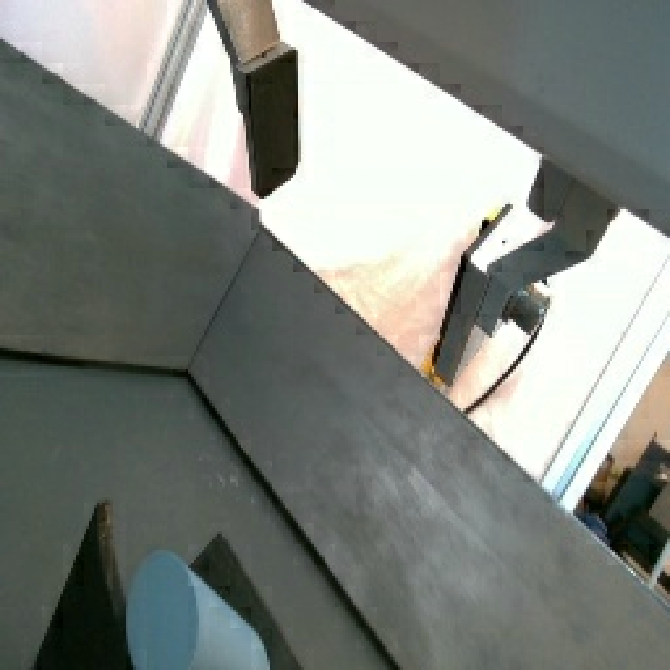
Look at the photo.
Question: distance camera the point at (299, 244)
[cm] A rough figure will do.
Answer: 68 centimetres.

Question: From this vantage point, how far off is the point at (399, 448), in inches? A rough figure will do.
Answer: About 17 inches.

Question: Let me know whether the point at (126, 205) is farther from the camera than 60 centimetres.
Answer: no

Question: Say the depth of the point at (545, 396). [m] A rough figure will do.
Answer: Somewhere near 0.50 metres.

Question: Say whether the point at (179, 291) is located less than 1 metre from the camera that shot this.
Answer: yes

